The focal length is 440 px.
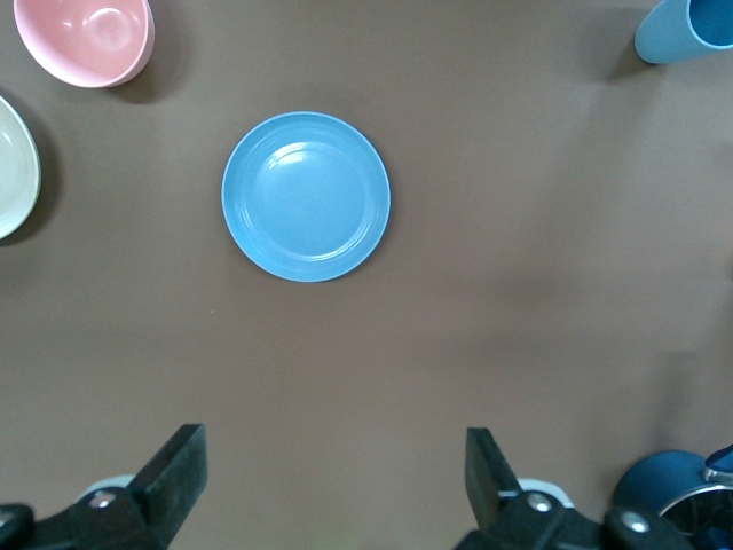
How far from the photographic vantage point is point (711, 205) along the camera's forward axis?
54.5 cm

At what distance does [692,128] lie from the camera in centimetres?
52.6

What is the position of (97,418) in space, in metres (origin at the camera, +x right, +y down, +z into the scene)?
(-0.376, 0.197, 0.609)

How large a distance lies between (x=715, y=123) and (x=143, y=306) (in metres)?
0.744

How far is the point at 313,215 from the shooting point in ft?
1.799

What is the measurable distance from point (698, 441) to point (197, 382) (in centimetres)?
69.9

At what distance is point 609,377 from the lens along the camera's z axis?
594 millimetres

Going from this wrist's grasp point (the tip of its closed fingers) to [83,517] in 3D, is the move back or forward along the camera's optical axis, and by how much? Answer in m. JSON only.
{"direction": "back", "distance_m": 0.065}

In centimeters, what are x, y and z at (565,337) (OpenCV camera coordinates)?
(25.8, 8.0, 58.2)

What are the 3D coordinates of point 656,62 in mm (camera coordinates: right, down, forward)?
(328, -245, 501)

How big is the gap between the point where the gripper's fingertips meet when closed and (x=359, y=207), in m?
0.408

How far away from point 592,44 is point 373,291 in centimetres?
38.8

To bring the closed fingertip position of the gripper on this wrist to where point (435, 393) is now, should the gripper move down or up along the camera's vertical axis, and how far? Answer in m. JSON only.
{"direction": "down", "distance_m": 0.098}

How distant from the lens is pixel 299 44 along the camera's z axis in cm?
51.0

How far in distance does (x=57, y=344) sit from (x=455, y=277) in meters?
0.533

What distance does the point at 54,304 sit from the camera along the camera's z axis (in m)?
0.574

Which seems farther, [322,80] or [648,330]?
[648,330]

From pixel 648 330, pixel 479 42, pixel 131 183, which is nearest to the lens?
pixel 479 42

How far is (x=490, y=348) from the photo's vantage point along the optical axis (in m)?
0.585

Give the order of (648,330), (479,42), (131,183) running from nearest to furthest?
(479,42) < (131,183) < (648,330)

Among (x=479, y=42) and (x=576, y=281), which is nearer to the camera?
(x=479, y=42)

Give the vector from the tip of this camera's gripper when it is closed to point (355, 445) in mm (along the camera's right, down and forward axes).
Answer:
(-8, 174, 452)

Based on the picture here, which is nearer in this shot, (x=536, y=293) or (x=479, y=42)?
(x=479, y=42)

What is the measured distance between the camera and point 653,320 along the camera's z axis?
0.576m

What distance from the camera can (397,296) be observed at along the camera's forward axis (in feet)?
1.874

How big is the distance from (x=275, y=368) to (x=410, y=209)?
10.81 inches

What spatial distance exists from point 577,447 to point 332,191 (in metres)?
0.486
